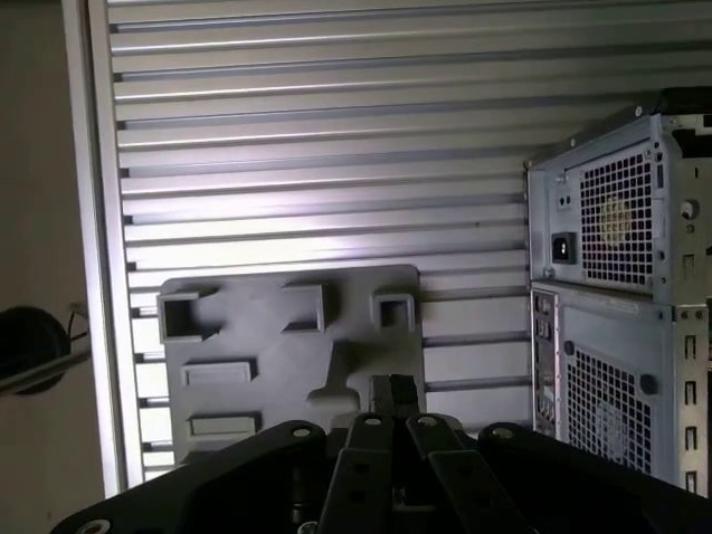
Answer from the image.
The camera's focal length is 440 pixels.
(1) depth from camera for pixel [372, 223]
Tell me briefly.
Solution: The camera's distance to pixel [372, 223] comes out to 37.2 cm.
(2) If you measured from the camera, would pixel [134, 341] or pixel [666, 344] be closer? Answer in a sentence.
Solution: Of pixel [134, 341] and pixel [666, 344], the camera is closer to pixel [666, 344].
(3) Pixel [560, 73] — depth? Tell me briefly.
Solution: Pixel [560, 73] is at a depth of 36.4 cm.
